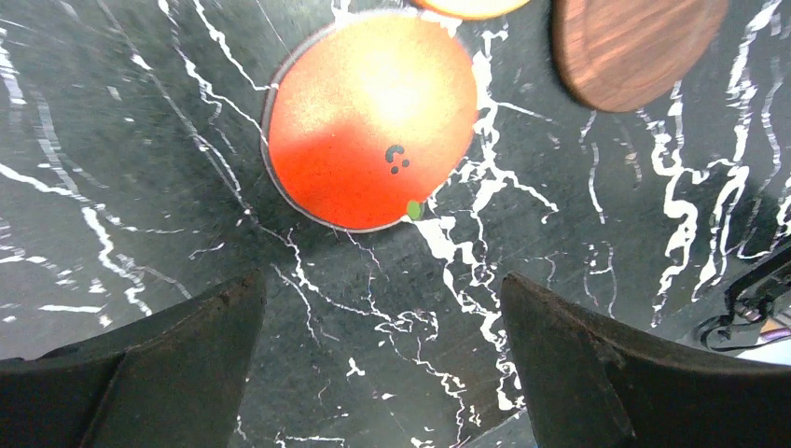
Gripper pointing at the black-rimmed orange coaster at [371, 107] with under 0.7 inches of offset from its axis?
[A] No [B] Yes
[A]
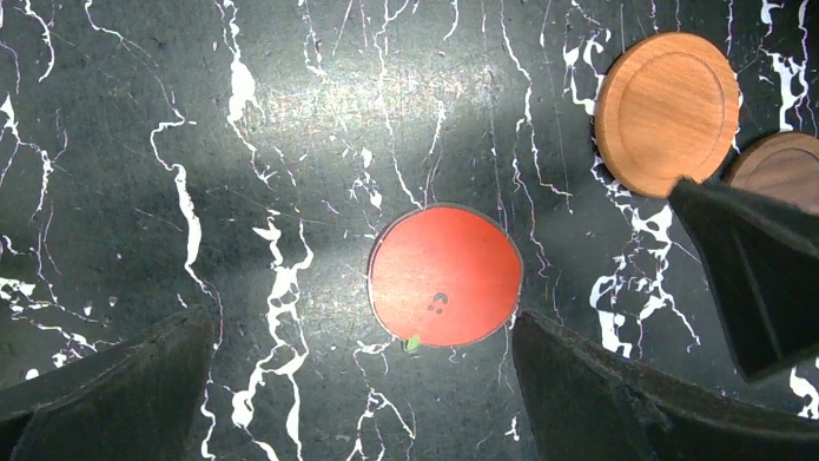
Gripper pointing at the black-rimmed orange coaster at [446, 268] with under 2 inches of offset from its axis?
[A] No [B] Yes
[A]
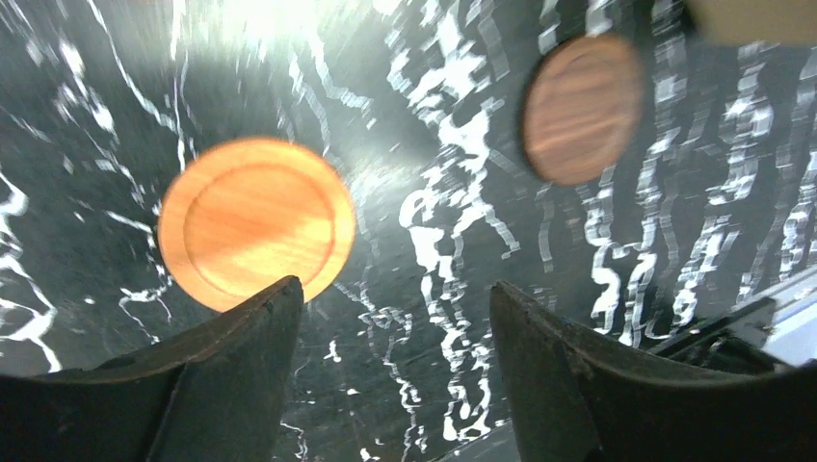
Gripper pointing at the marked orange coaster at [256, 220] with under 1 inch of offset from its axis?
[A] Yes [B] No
[B]
